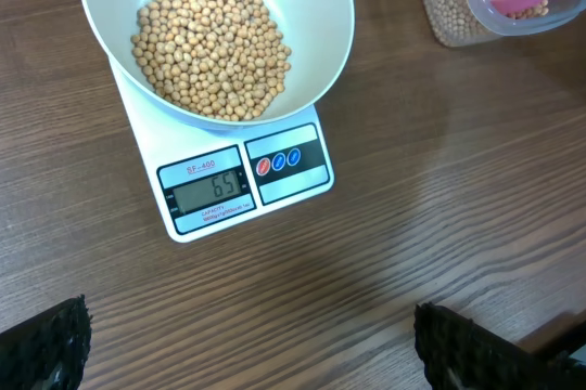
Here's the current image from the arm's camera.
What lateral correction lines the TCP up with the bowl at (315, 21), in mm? Right 41 mm.
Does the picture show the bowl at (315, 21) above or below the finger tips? Above.
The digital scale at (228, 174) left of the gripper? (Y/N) Y.
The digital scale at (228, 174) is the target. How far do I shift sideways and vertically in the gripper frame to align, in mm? Left 27 mm, down 39 mm.
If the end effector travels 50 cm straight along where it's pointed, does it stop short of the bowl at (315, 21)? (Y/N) N.
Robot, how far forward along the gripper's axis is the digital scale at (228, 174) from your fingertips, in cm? 19.4 cm.
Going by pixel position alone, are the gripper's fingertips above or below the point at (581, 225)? Below.
